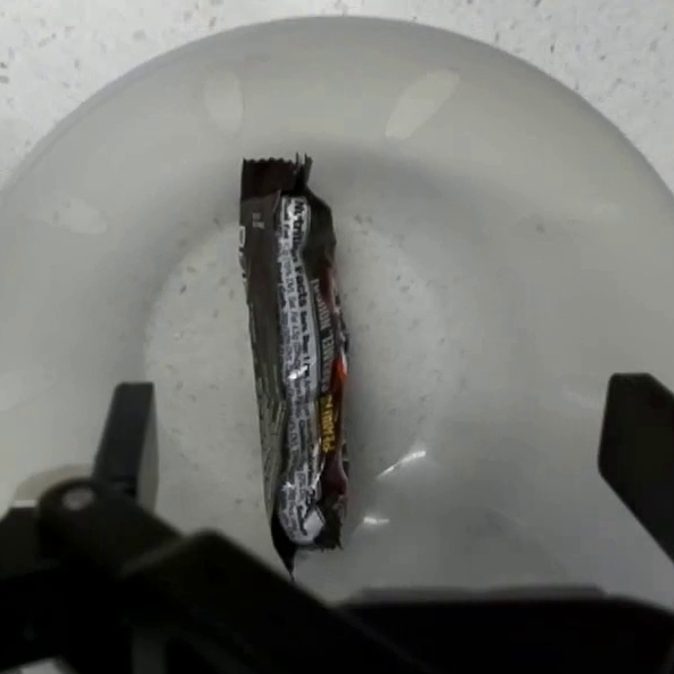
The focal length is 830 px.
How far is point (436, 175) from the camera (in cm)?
24.9
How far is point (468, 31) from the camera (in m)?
0.272
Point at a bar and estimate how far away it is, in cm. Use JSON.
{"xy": [298, 362], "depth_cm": 24.3}
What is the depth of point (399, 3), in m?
0.270
